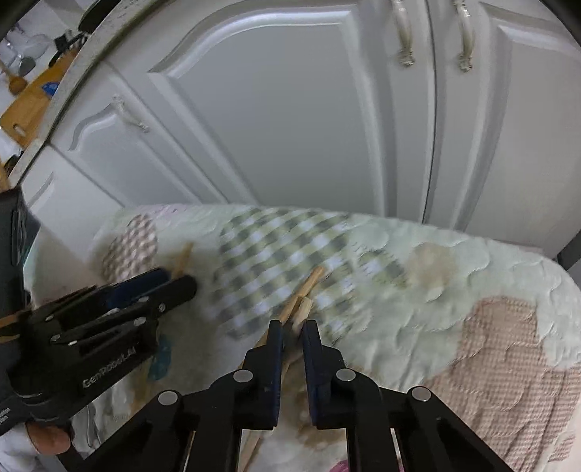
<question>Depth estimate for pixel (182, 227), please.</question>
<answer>Estimated at 0.207 metres.</answer>
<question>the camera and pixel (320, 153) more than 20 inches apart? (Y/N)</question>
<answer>N</answer>
